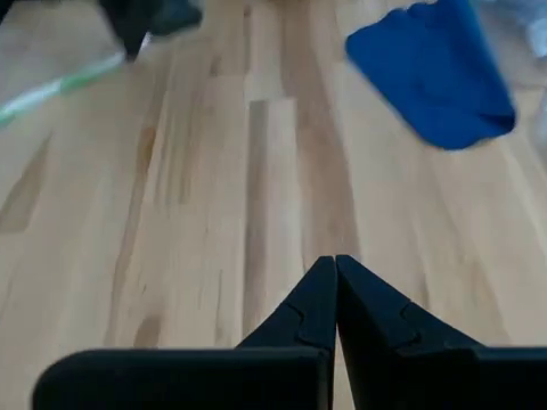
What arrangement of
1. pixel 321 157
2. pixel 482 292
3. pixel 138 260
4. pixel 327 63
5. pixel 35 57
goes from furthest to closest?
1. pixel 35 57
2. pixel 327 63
3. pixel 321 157
4. pixel 138 260
5. pixel 482 292

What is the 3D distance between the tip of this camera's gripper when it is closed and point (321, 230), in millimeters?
178

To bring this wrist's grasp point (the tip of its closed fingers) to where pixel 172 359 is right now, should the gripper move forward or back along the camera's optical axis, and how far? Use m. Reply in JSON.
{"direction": "back", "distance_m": 0.073}

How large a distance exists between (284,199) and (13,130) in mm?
282

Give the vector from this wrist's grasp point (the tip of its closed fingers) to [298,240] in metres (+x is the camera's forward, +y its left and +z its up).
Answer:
(0.175, 0.001, -0.009)

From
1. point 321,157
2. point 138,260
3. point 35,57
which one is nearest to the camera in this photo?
point 138,260

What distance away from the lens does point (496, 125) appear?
0.314m

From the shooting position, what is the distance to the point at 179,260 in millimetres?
287

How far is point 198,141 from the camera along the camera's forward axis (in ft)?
1.140

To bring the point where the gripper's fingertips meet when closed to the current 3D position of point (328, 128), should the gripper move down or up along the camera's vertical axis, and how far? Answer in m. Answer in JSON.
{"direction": "up", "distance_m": 0.089}

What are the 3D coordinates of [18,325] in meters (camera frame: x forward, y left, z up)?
(0.276, 0.179, -0.085)

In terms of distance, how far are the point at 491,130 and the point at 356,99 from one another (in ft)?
0.413

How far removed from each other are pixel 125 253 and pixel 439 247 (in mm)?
239

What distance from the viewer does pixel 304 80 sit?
0.374 meters

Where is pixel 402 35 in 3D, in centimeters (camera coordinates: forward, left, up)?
(38.9, -14.1, 18.4)

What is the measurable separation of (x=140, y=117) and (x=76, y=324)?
0.645 feet

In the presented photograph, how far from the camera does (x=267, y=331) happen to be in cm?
6.2

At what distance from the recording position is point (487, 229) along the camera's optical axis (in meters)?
0.268

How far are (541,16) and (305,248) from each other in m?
0.339

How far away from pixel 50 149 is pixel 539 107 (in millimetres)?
442

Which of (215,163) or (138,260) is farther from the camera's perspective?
(215,163)

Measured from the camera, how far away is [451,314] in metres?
0.241

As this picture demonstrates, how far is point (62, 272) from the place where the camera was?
11.56 inches

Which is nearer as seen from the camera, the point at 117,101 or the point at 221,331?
the point at 221,331

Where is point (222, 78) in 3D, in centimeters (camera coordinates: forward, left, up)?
(38.9, 5.1, 13.2)

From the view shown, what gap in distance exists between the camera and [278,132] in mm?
342

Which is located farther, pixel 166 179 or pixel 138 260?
pixel 166 179
